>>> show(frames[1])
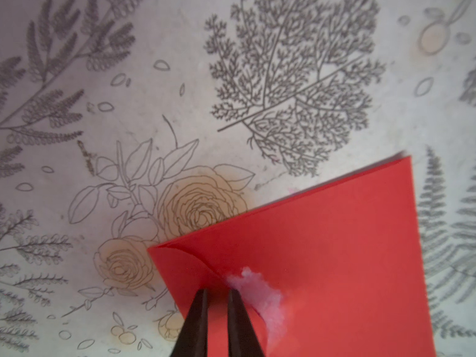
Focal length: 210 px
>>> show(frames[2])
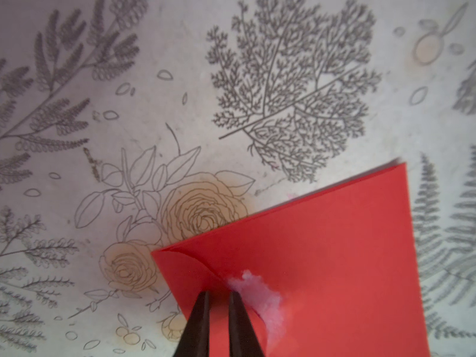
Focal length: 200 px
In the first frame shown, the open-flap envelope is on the right.
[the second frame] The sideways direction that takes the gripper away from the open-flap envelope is left.
